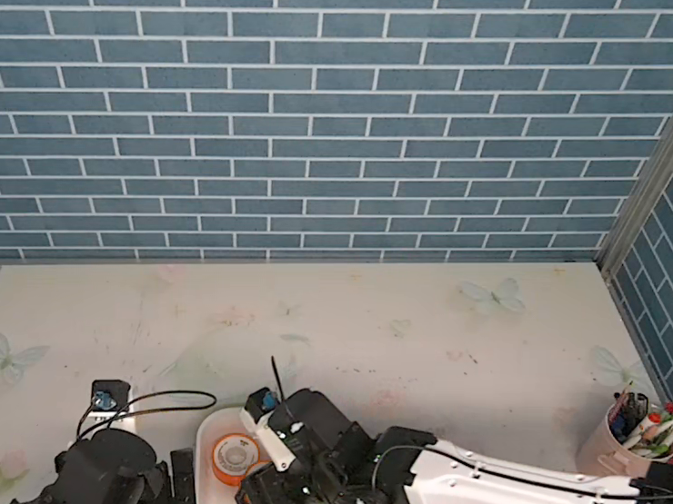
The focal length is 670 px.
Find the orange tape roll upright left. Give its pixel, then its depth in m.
(230, 468), 0.941 m
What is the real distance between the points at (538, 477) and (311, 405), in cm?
21.6
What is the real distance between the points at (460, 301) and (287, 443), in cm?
63.7
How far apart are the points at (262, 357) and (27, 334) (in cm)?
39.9
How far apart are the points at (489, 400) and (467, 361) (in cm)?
7.7
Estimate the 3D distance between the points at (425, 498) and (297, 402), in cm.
16.2
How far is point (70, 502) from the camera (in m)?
0.53
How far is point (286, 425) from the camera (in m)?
0.66
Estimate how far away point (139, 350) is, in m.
1.11
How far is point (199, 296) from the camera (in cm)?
118.8
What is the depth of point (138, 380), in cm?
107.5
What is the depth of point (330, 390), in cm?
105.9
